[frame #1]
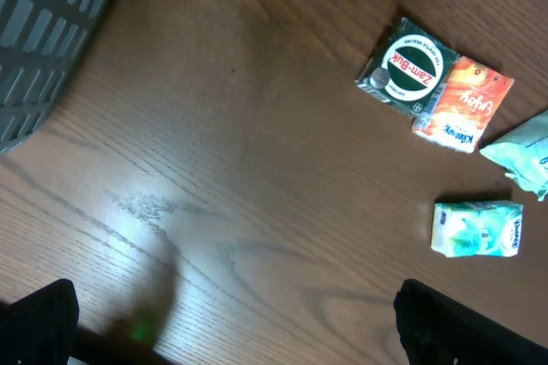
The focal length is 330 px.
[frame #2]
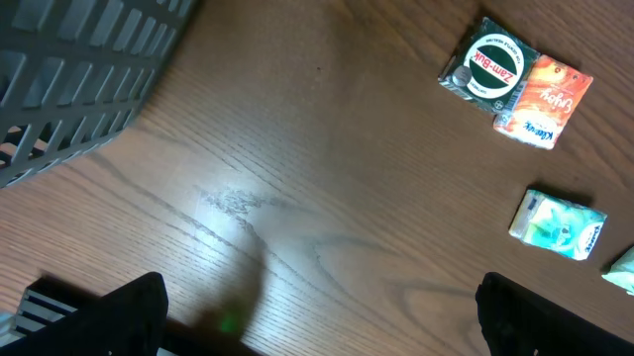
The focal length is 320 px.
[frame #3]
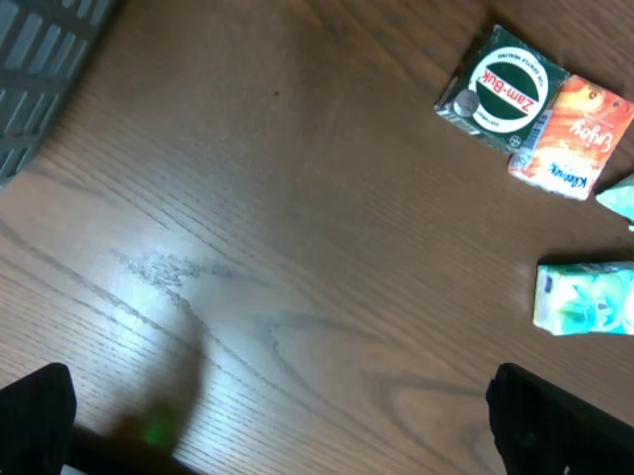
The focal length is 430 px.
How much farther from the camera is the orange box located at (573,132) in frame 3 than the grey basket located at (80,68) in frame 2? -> 11.8 centimeters
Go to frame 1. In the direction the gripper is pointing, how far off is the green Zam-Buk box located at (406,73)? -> 23.2 centimeters
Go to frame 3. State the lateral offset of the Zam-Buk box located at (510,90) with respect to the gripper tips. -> right by 15.9 centimeters
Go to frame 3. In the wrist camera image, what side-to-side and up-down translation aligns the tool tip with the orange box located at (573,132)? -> right by 20.3 centimeters and up by 1.0 centimeters
